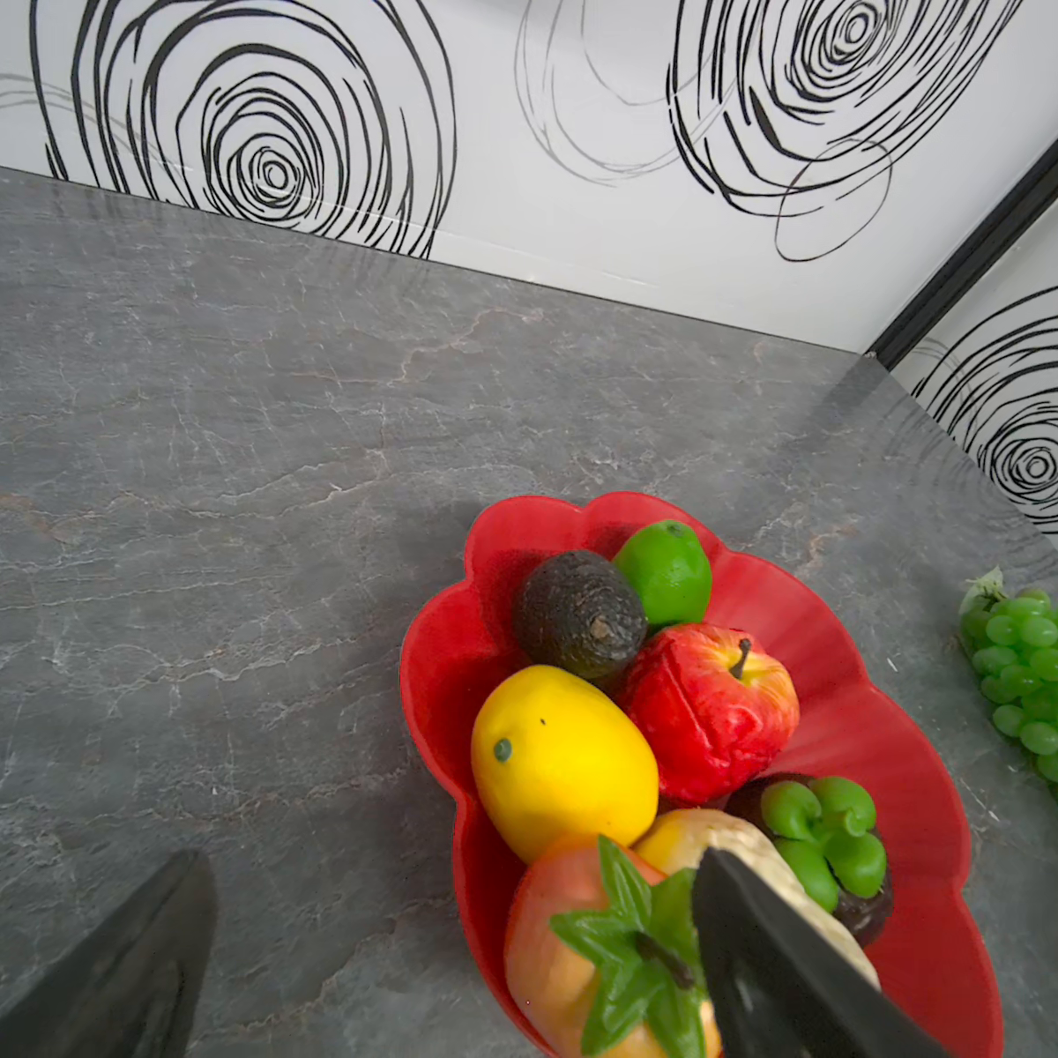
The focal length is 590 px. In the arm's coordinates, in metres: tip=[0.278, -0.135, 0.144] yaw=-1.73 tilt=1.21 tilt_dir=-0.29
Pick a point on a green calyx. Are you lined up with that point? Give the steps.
Green calyx: pixel (569, 935)
Where the gripper would land if it went straight down: (312, 993)
Offset right in the image ≈ 0.047 m
Offset up in the image ≈ 0.004 m
Image right, in the arm's axes = (cos(yaw), sin(yaw)) = (cos(-1.73), sin(-1.73)) = (-0.159, -0.987)
Image up, in the arm's axes = (-sin(yaw), cos(yaw)) = (0.987, -0.159)
Move = offset right * image right + offset up * image up = 0.047 * (-0.159, -0.987) + 0.004 * (0.987, -0.159) = (-0.004, -0.047) m
Goal = tip + move = (0.278, -0.135) + (-0.004, -0.047) = (0.274, -0.182) m
Length of the move = sqrt((-0.004)^2 + (-0.047)^2) = 0.047 m
Lined up (within 0.02 m)? 0.047 >= 0.02, so no
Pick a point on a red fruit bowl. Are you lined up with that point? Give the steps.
Red fruit bowl: pixel (899, 733)
Where the gripper would land if it went straight down: (312, 993)
Offset right in the image ≈ 0.256 m
Offset up in the image ≈ 0.096 m
Image right, in the arm's axes = (cos(yaw), sin(yaw)) = (cos(-1.73), sin(-1.73)) = (-0.159, -0.987)
Image up, in the arm's axes = (-sin(yaw), cos(yaw)) = (0.987, -0.159)
Move = offset right * image right + offset up * image up = 0.256 * (-0.159, -0.987) + 0.096 * (0.987, -0.159) = (0.054, -0.268) m
Goal = tip + move = (0.278, -0.135) + (0.054, -0.268) = (0.332, -0.403) m
Length of the move = sqrt(0.054^2 + (-0.268)^2) = 0.273 m
Lined up (within 0.02 m)? 0.273 >= 0.02, so no
